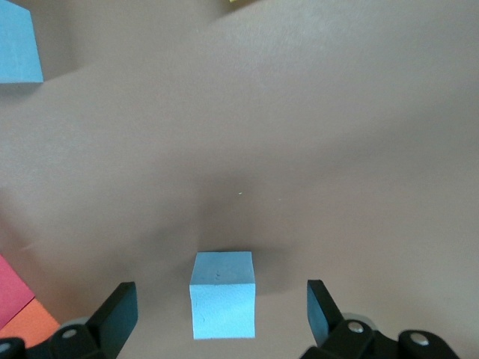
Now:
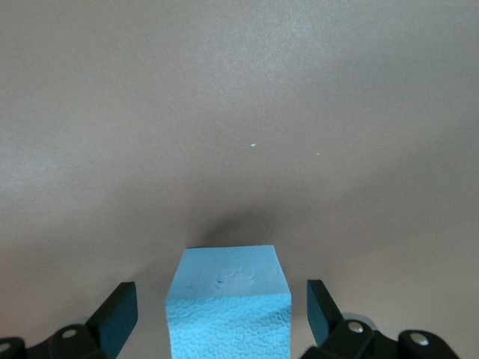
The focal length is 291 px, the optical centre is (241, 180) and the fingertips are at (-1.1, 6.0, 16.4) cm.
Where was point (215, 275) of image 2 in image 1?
[215, 271]
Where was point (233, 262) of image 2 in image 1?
[225, 263]
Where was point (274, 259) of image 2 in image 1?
[249, 261]
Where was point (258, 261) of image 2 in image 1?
[240, 262]
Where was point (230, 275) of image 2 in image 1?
[223, 271]
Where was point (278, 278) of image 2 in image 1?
[250, 274]
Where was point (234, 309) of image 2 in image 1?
[225, 293]
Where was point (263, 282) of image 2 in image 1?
[241, 276]
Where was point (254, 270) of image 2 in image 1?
[237, 268]
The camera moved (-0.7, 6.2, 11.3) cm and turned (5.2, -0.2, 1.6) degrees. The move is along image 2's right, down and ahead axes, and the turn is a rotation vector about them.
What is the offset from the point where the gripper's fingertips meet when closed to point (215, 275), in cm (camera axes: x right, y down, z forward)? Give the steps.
In image 1: (215, 271)
Lens distortion: small
With the camera's turn undone = (215, 271) rotated by (-5.2, 0.2, -1.6) degrees = (218, 302)
Shift in y = 302 − 275 = 27 px
Pixels from centre = 302 − 180 = 122 px
Depth = (focal length × move down − pixels from centre × move ahead) ÷ shift = (291 × 6.2 − 122 × 11.3) ÷ 27 = (1804.2 − 1378.6) ÷ 27 = 425.6 ÷ 27 = 15.8 cm
Right of the camera = (x − centre x) × depth ÷ focal length = (215 − 241) × 15.8 ÷ 291 = -1.4 cm
Down from the camera = (y − centre y) × depth ÷ focal length = (275 − 180) × 15.8 ÷ 291 = 5.2 cm
From the fingertips = (right, down, depth) − fingertips = (-1.4, 5.2, 15.8) − (-1.1, 6.0, 16.4) = (-0.3, -0.8, -0.6) cm
If I closed now, would that point be between the fingertips? yes
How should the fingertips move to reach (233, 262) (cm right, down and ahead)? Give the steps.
In image 1: (225, 263)
Lens distortion: small
With the camera's turn undone = (225, 263) rotated by (-5.2, 0.2, -1.6) degrees = (228, 293)
Shift in y = 293 − 262 = 31 px
Pixels from centre = 293 − 180 = 113 px
Depth = (focal length × move down − pixels from centre × move ahead) ÷ shift = (291 × 6.2 − 113 × 11.3) ÷ 31 = (1804.2 − 1276.9) ÷ 31 = 527.3 ÷ 31 = 17.0 cm
Right of the camera = (x − centre x) × depth ÷ focal length = (233 − 241) × 17.0 ÷ 291 = -0.5 cm
Down from the camera = (y − centre y) × depth ÷ focal length = (262 − 180) × 17.0 ÷ 291 = 4.8 cm
From the fingertips = (right, down, depth) − fingertips = (-0.5, 4.8, 17.0) − (-1.1, 6.0, 16.4) = (0.6, -1.2, 0.6) cm
If I closed now, would that point be between the fingertips? maybe
